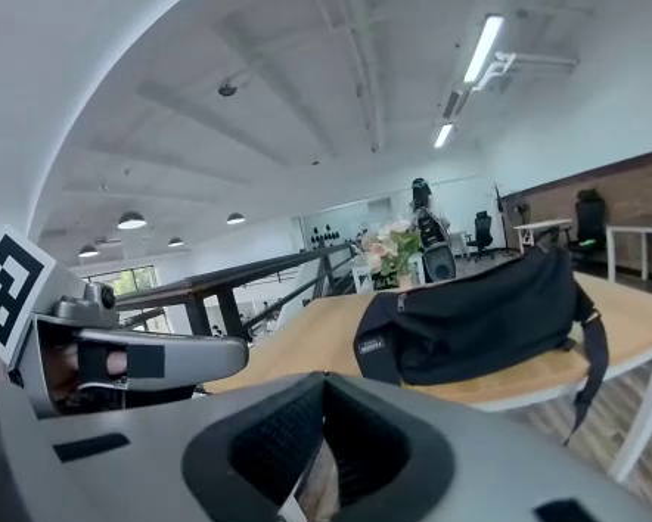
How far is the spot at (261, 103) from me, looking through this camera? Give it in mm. 3135 mm
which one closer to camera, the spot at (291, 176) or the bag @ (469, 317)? The bag @ (469, 317)
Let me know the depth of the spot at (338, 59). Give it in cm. 243.2 cm
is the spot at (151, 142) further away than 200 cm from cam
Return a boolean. True
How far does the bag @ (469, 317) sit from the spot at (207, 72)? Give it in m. 3.616 m
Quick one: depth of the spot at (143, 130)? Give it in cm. 266.1 cm
